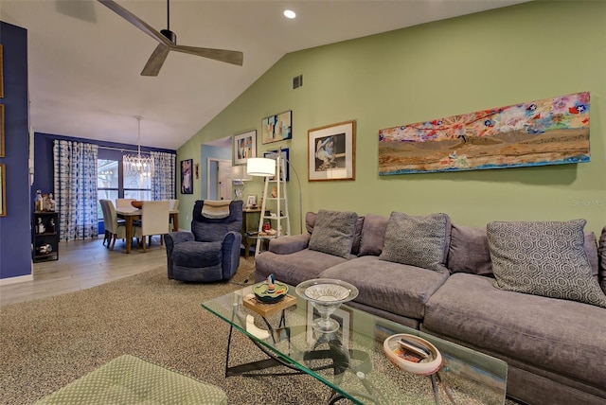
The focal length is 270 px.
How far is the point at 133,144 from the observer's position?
22.0 feet

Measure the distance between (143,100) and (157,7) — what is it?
2165 millimetres

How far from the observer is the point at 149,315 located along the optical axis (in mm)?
2314

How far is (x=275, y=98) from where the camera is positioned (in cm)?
420

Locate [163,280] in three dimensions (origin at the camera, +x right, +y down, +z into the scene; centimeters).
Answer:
(-169, 94, 322)

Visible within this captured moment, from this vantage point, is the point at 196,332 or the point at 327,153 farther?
the point at 327,153

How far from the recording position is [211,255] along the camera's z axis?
298 cm

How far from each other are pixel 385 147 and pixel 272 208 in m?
2.13

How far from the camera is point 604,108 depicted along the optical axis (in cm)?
185

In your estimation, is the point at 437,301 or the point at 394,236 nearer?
the point at 437,301

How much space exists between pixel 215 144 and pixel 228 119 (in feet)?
3.81

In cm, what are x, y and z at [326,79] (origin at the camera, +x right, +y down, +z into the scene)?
(30, -160, 348)

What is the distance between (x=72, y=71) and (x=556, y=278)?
5.74 m

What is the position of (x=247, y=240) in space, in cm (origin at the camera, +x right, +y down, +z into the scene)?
(-89, 62, 430)

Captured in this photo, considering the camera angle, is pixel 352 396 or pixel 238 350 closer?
pixel 352 396

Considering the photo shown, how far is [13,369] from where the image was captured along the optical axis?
1612 mm

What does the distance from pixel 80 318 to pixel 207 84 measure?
3748mm

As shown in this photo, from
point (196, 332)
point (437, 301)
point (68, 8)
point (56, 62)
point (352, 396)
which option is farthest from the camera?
point (56, 62)

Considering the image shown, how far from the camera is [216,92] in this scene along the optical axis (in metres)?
4.76

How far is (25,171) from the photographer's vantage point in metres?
3.18

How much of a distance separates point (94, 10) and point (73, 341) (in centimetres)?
328

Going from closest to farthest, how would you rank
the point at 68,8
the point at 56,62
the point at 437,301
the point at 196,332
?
1. the point at 437,301
2. the point at 196,332
3. the point at 68,8
4. the point at 56,62

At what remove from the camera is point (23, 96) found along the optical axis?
3133mm
